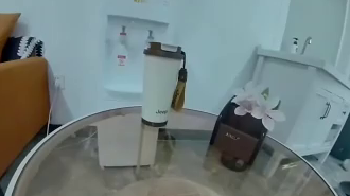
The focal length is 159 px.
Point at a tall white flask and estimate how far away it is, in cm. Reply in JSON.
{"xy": [160, 92], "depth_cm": 35.8}
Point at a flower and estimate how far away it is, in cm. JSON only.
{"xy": [257, 108], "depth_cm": 27.4}
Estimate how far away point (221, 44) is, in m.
0.988
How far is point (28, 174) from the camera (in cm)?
18.7
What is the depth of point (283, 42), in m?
1.070
